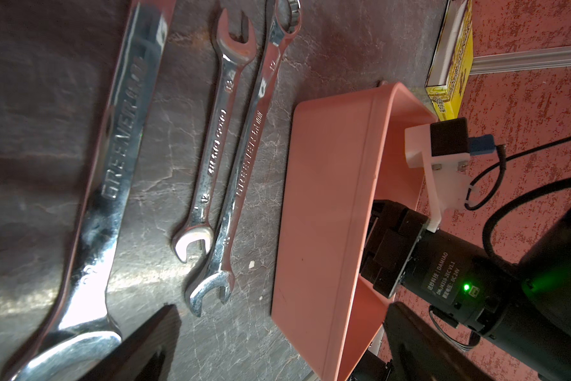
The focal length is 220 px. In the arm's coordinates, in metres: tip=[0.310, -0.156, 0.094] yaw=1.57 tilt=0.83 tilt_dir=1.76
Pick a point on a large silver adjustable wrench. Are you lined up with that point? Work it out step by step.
Large silver adjustable wrench: pixel (78, 336)
Where the gripper would land, going straight down: (197, 243)
Gap right in the image ≈ -0.066 m
Gap up in the image ≈ -0.023 m
Image right, in the arm's axes = (cos(yaw), sin(yaw)) = (cos(1.57), sin(1.57)) = (0.001, 1.000)
Image up, in the arm's axes = (-sin(yaw), cos(yaw)) = (-1.000, 0.001)
Move = gap right × image right + gap up × image up = -0.066 × (0.001, 1.000) + (-0.023) × (-1.000, 0.001) = (0.023, -0.066) m
Goal = tip + move = (0.310, -0.156) + (0.023, -0.066) = (0.333, -0.222) m
Distance to move = √(0.023² + (-0.066)²) = 0.070 m
Lined up (within 0.02 m)? 0.070 ≥ 0.02, so no
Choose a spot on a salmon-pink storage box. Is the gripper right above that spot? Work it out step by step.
Salmon-pink storage box: pixel (348, 167)
Where the gripper would land, going straight down: (197, 243)
Gap right in the image ≈ 0.086 m
Gap up in the image ≈ 0.044 m
Image right, in the arm's axes = (cos(yaw), sin(yaw)) = (cos(1.57), sin(1.57)) = (0.001, 1.000)
Image up, in the arm's axes = (-sin(yaw), cos(yaw)) = (-1.000, 0.001)
Move = gap right × image right + gap up × image up = 0.086 × (0.001, 1.000) + 0.044 × (-1.000, 0.001) = (-0.044, 0.086) m
Goal = tip + move = (0.310, -0.156) + (-0.044, 0.086) = (0.266, -0.070) m
Distance to move = √((-0.044)² + 0.086²) = 0.097 m
Lined up (within 0.02 m)? 0.097 ≥ 0.02, so no
